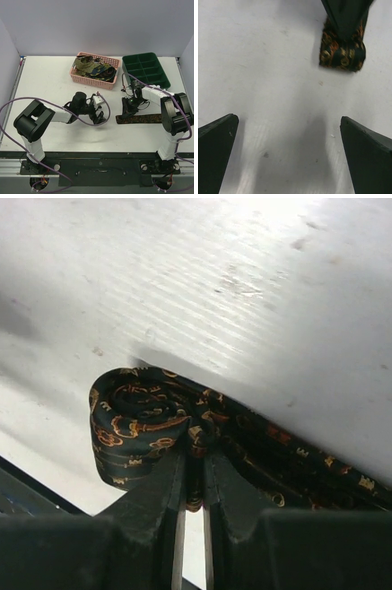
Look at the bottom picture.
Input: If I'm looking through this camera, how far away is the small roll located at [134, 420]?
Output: 133 mm.
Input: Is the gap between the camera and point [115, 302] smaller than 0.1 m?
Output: No.
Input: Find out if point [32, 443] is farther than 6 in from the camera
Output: Yes.
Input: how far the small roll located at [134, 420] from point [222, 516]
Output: 65 mm.
